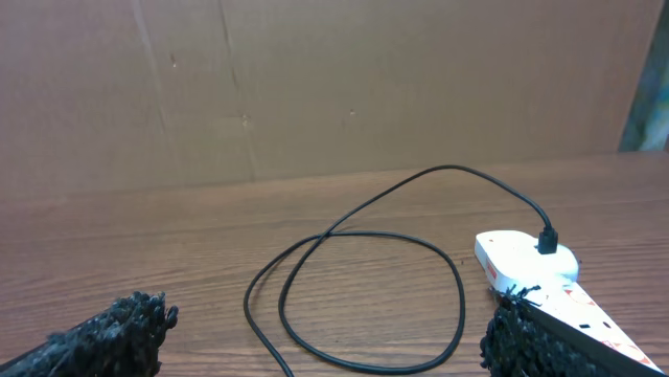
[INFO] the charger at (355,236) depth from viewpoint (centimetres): 45.1
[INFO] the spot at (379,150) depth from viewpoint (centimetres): 62.5
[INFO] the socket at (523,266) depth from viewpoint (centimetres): 29.0
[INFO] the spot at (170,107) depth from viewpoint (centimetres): 60.1
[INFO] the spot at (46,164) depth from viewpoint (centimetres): 65.0
